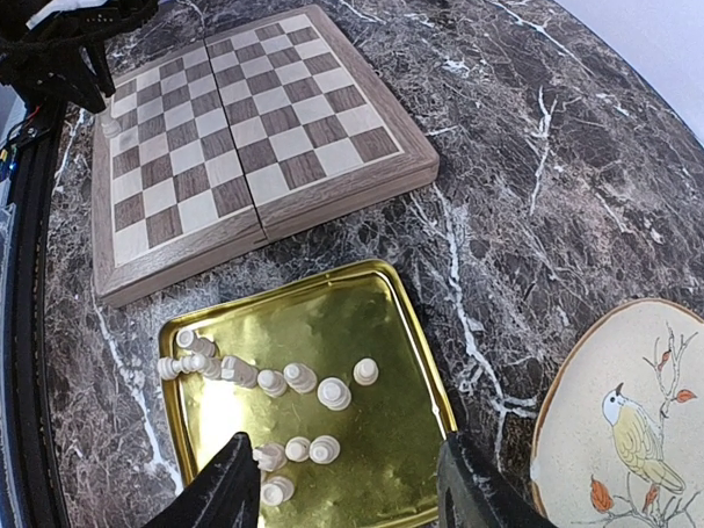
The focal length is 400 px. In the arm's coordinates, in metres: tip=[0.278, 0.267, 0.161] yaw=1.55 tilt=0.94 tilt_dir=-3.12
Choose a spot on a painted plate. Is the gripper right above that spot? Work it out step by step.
Painted plate: at (629, 451)
Spot straight below the gripper: (361, 449)
Offset right in the image ≈ 0.181 m
Offset up in the image ≈ -0.024 m
Image right, in the arm's axes = (cos(yaw), sin(yaw)) = (cos(1.55), sin(1.55)) = (0.021, 1.000)
Image up, in the arm's axes = (-sin(yaw), cos(yaw)) = (-1.000, 0.021)
Move = offset right × image right + offset up × image up = 0.181 × (0.021, 1.000) + (-0.024) × (-1.000, 0.021) = (0.028, 0.180) m
New position = tip + move = (0.278, 0.267) + (0.028, 0.180) = (0.306, 0.447) m
Length of the move = √(0.028² + 0.180²) = 0.182 m
Lined up (within 0.02 m)? 0.182 ≥ 0.02, so no
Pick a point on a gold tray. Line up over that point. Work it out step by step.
Gold tray: at (335, 318)
Spot straight below the gripper: (361, 449)
Offset right in the image ≈ -0.016 m
Offset up in the image ≈ 0.087 m
Image right, in the arm's axes = (cos(yaw), sin(yaw)) = (cos(1.55), sin(1.55)) = (0.021, 1.000)
Image up, in the arm's axes = (-sin(yaw), cos(yaw)) = (-1.000, 0.021)
Move = offset right × image right + offset up × image up = -0.016 × (0.021, 1.000) + 0.087 × (-1.000, 0.021) = (-0.087, -0.014) m
New position = tip + move = (0.278, 0.267) + (-0.087, -0.014) = (0.191, 0.253) m
Length of the move = √((-0.087)² + (-0.014)²) = 0.088 m
Lined up before moving (within 0.02 m)? 0.088 ≥ 0.02, so no
